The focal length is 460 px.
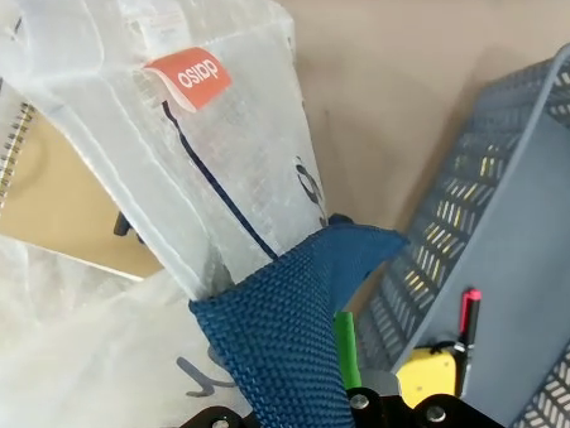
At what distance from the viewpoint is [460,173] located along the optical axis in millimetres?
292

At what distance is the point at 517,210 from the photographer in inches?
13.60

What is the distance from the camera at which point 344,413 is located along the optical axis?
0.09 m

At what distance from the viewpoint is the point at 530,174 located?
342 mm

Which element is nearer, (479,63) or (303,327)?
(303,327)

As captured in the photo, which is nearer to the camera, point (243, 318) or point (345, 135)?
point (243, 318)

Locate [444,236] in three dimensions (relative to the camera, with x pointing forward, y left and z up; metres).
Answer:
(0.270, -0.097, -0.013)

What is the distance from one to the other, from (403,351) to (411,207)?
0.14m

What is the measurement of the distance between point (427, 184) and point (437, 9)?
142mm

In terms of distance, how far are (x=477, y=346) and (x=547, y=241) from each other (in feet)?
0.35

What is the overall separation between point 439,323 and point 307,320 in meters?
0.29

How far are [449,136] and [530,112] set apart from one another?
12.4 centimetres

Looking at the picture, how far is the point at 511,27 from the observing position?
327mm

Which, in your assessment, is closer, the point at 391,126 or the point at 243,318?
the point at 243,318

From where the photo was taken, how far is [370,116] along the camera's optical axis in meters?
0.34

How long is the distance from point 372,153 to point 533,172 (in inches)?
5.44

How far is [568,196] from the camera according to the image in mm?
341

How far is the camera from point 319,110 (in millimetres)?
347

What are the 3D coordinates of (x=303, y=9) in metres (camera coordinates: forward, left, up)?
(0.339, -0.015, 0.161)

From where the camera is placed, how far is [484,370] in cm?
36.2

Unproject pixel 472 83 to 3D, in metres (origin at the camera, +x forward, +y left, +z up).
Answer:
(0.335, -0.147, 0.104)
